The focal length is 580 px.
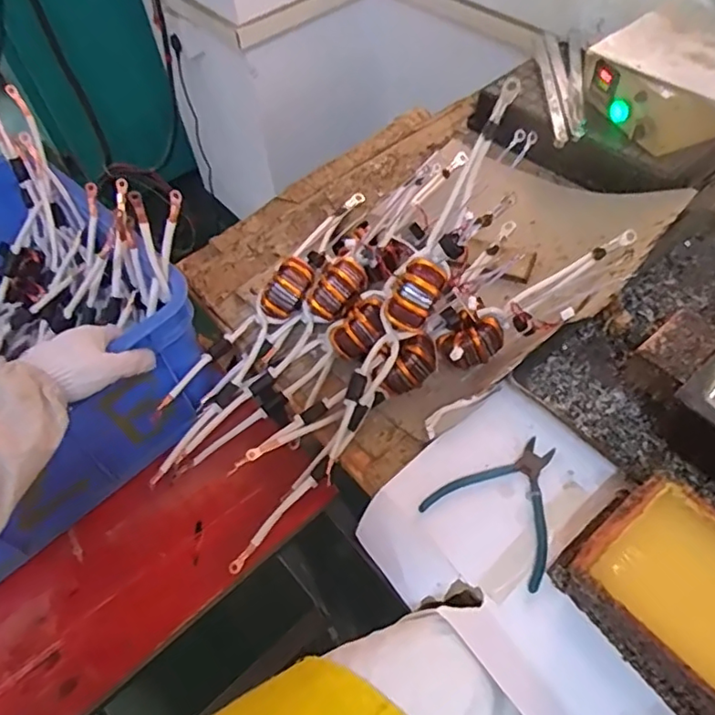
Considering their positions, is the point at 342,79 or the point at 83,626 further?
the point at 342,79

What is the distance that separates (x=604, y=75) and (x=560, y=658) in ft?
2.523

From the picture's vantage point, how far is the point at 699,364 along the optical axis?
1.842ft

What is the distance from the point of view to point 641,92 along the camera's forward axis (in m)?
0.786

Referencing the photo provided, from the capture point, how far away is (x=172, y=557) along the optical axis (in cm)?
64.1

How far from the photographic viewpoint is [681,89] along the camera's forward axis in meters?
0.731

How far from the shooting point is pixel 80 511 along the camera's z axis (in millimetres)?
659

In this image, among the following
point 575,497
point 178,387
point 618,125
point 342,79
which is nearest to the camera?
point 575,497

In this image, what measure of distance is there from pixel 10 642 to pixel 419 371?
51.1cm

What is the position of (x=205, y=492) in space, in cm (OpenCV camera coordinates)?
(-17.7, 15.8, 67.6)

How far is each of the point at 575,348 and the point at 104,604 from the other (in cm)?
59.5

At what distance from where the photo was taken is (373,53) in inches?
53.22

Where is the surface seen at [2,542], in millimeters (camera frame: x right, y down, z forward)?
(-376, 195, 612)

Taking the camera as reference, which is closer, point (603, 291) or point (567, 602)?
point (567, 602)

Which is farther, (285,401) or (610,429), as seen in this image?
(285,401)

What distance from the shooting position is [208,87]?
1.436 meters

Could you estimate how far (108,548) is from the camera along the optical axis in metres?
0.650

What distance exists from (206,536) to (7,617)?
8.45 inches

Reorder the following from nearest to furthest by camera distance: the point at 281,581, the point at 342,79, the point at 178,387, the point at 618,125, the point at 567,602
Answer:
the point at 567,602 → the point at 178,387 → the point at 618,125 → the point at 281,581 → the point at 342,79

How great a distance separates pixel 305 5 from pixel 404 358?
0.983 metres

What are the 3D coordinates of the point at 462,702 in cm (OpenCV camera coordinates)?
(8.2, 26.7, 44.7)

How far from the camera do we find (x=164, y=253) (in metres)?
0.604

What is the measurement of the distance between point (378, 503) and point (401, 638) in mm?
138
